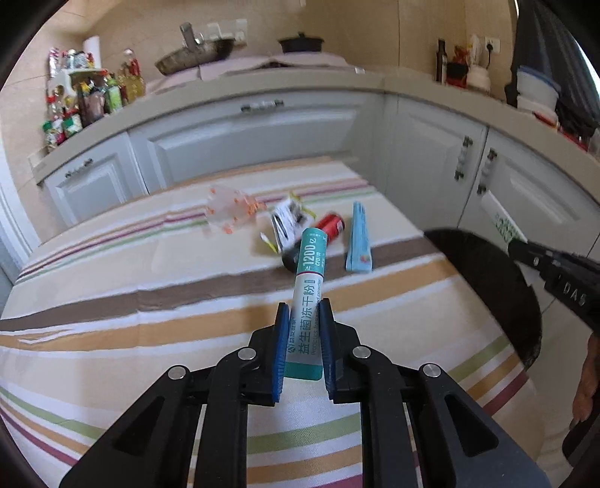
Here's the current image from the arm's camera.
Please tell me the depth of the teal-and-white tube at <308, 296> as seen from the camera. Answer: 12.1 cm
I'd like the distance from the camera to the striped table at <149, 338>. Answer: 14.7 cm
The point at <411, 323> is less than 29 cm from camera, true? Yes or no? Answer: yes
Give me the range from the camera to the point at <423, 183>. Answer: 60.6 cm
